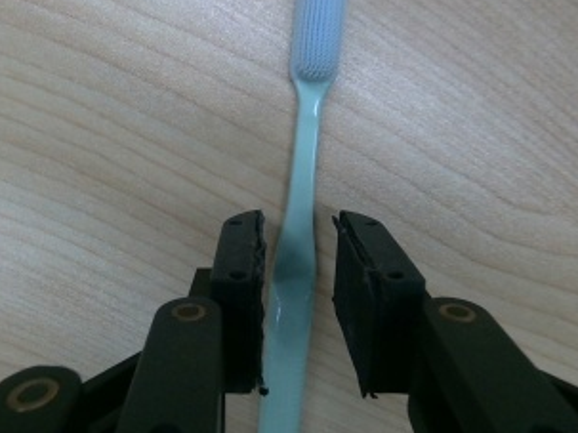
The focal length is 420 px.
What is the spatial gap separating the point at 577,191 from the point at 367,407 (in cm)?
8.8

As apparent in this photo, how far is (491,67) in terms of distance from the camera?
0.368ft

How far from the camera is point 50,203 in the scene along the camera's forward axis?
0.113 metres

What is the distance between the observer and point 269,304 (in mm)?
100

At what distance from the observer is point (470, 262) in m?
0.124

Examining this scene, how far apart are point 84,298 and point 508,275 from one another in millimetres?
126

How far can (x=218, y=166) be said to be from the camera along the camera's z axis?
114 mm

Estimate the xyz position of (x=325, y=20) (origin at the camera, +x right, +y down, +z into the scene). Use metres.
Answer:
(0.009, -0.048, 0.102)

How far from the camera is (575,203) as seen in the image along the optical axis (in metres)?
0.121

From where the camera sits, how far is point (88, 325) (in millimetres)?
121

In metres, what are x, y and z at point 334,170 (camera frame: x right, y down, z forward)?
(0.012, -0.013, 0.116)

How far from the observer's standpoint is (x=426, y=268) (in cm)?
12.3

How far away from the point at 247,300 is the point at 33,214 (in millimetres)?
79

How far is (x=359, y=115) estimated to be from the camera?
4.45 inches

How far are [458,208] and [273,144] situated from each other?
0.182ft

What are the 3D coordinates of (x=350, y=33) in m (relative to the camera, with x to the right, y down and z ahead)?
(0.016, -0.047, 0.108)

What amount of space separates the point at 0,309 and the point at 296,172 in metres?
0.098

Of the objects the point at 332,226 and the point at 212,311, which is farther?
the point at 332,226

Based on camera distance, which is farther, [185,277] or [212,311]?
[185,277]

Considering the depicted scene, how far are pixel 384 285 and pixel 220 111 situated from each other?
0.065 m
